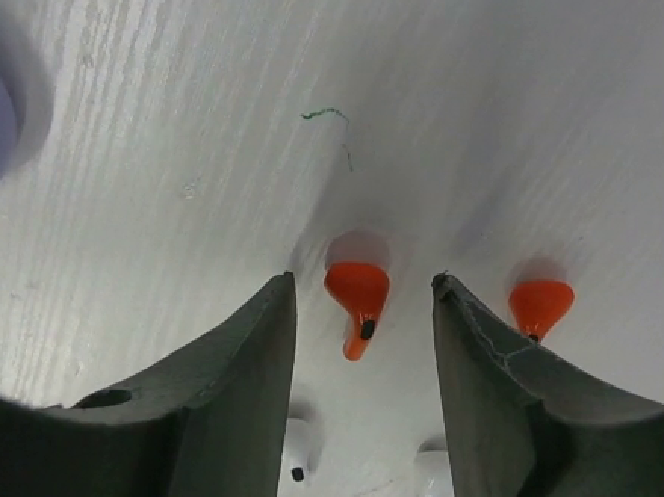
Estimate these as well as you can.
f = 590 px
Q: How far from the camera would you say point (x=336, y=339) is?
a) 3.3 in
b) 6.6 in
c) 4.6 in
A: b
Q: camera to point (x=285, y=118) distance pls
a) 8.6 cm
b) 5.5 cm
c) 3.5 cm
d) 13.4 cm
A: d
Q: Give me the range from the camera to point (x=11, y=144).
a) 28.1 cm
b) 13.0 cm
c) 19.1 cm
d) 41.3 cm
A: b
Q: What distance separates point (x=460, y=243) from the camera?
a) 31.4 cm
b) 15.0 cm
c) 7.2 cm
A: b
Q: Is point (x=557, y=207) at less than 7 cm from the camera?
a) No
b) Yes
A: a
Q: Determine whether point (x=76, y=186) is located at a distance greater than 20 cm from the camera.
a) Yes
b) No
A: b
